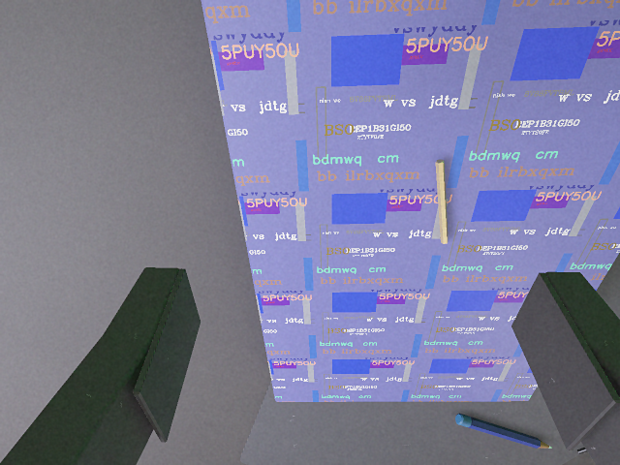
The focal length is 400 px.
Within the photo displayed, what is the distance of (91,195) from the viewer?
194 millimetres

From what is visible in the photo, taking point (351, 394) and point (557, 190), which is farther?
point (351, 394)

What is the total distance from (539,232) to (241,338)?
7.33 inches

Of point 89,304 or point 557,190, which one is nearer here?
point 557,190

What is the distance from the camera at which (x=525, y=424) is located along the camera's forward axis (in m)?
0.332

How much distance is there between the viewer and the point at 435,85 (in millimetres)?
134

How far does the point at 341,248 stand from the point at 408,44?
3.50 inches

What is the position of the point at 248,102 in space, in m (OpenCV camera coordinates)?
(-0.022, -0.046, 0.139)

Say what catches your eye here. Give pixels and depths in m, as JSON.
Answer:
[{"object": "pencil", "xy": [499, 431], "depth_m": 0.326}, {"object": "book", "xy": [367, 181], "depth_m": 0.159}]

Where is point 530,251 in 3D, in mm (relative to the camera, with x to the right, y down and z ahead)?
(100, 9, 181)

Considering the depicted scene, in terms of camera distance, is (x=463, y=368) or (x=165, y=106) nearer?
(x=165, y=106)

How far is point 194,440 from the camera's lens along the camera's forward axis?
366mm

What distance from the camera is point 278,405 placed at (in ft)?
1.044

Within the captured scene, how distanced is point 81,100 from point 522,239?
19.8cm

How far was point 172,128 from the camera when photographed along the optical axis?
0.171 meters

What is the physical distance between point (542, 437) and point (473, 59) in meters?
0.353

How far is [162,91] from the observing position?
161 mm

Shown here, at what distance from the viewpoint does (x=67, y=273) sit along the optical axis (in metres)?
0.229
